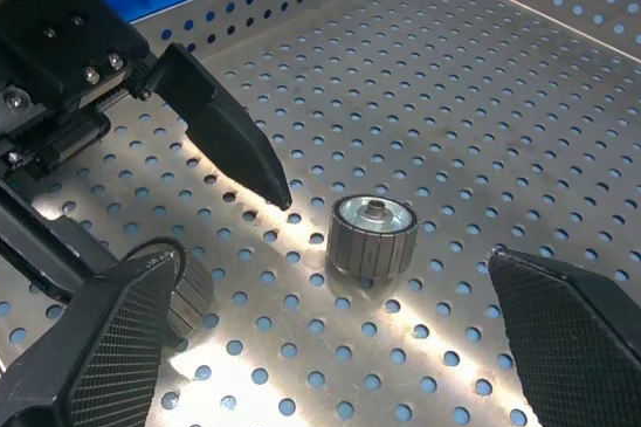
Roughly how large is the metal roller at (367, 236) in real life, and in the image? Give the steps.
Real span ~ 3.6 cm
Endpoints: (329, 232), (415, 242)
Span in pixels = sqrt((415 - 329)**2 + (242 - 232)**2) = 87 px
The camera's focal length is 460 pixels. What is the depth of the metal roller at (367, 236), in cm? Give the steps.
Depth = focal length * real span / span in pixels = 460 * 3.6 / 87 = 19.0 cm
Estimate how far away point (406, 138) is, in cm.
27.5
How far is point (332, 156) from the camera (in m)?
0.264
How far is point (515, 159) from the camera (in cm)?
27.1
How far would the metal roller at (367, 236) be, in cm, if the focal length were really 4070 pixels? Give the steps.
Depth = focal length * real span / span in pixels = 4070 * 3.6 / 87 = 168.4 cm
